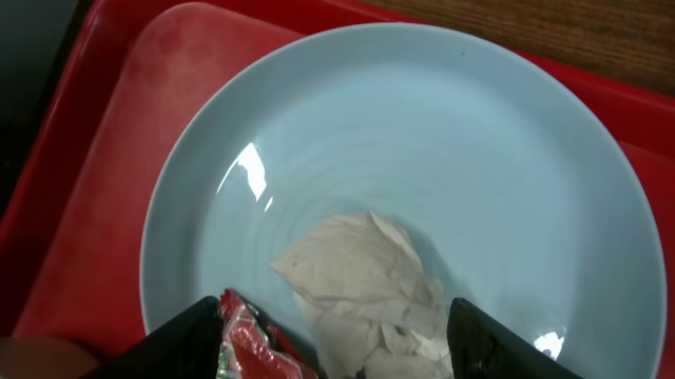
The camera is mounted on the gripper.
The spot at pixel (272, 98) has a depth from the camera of 0.146m.
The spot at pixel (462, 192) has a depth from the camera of 0.136m.
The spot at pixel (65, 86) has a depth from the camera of 0.160m.
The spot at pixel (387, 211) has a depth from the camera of 0.141m.
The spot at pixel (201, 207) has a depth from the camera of 0.151m.
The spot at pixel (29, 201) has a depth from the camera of 0.164m.
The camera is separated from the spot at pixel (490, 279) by 0.132m.
